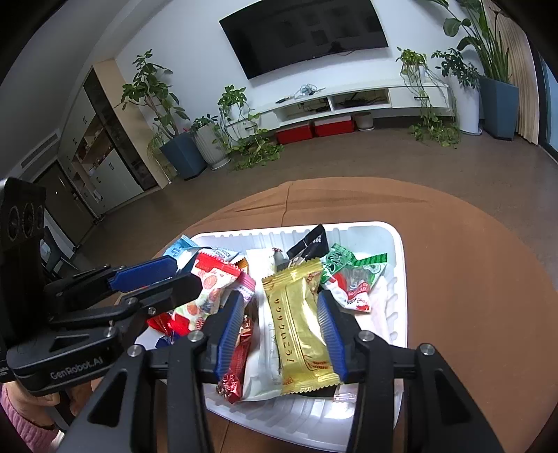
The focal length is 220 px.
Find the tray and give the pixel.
(394, 240)
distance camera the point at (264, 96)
1.58m
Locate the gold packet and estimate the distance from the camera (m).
(296, 321), 0.12m
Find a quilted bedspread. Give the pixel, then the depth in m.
I can't tell, because I don't see any quilted bedspread.
